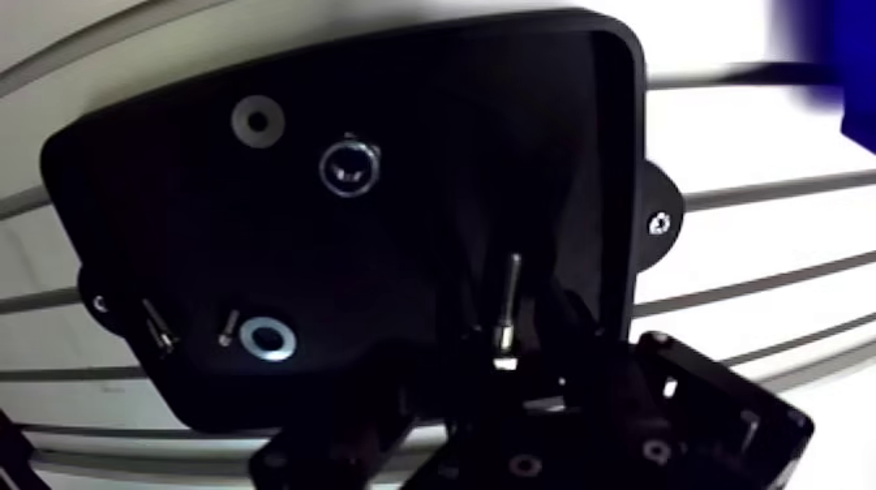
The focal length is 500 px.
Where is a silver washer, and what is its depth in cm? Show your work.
Position in the image: (260, 322)
Edges: (241, 325), (294, 351)
Apparent span = sqrt((294 - 241)^2 + (351 - 325)^2) = 59 px
Actual span ≈ 2.4 cm
Distance from the camera = focal length * actual span / apparent span = 500 * 2.4 / 59 = 20.3 cm
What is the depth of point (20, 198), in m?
0.166
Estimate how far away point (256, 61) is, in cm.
13.6
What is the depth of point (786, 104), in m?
0.147
